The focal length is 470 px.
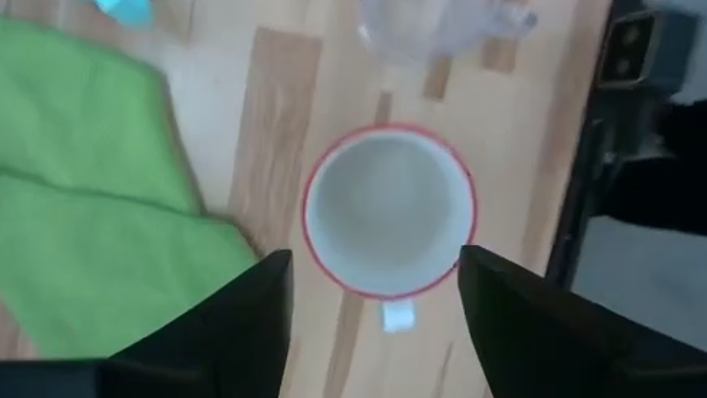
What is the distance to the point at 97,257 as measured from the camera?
0.32 meters

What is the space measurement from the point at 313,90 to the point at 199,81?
0.253 feet

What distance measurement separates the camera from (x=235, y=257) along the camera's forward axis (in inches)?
12.58

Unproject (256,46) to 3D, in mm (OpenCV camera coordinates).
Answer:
(-65, -102, 306)

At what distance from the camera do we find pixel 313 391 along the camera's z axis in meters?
0.35

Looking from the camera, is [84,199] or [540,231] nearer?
[84,199]

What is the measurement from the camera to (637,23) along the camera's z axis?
0.938 feet

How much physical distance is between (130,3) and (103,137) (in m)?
0.10

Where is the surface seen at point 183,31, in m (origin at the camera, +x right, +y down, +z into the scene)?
(-0.113, -0.112, 0.301)

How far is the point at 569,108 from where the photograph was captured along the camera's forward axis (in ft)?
1.07

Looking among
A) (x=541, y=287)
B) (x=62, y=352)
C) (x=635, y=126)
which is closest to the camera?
(x=541, y=287)

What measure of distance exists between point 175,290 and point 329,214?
159 mm

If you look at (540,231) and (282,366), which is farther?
(540,231)

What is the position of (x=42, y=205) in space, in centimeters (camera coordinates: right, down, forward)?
(-21.1, 0.4, 30.5)

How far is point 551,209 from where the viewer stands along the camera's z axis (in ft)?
1.11

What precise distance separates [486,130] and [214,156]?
0.620 feet

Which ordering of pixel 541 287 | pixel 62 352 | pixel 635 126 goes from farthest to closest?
1. pixel 62 352
2. pixel 635 126
3. pixel 541 287

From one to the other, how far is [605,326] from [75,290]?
34.4 centimetres

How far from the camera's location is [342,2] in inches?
12.02

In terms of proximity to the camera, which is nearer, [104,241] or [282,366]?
[282,366]

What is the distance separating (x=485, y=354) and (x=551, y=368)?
0.02 meters

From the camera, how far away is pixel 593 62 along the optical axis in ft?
1.06

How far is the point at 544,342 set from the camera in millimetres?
73
